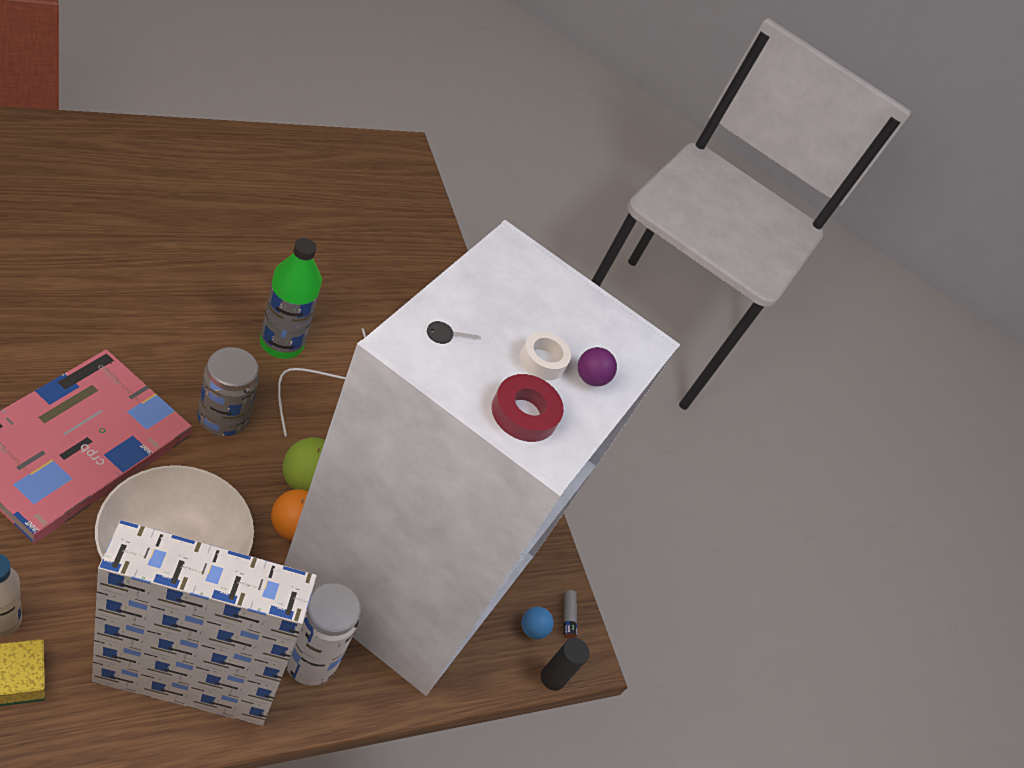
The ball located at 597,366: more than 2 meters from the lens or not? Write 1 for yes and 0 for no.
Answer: 0
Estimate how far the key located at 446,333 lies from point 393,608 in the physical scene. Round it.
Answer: 0.4 meters
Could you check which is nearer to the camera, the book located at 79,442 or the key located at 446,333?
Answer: the key
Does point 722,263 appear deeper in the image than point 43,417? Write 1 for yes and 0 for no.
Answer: 1
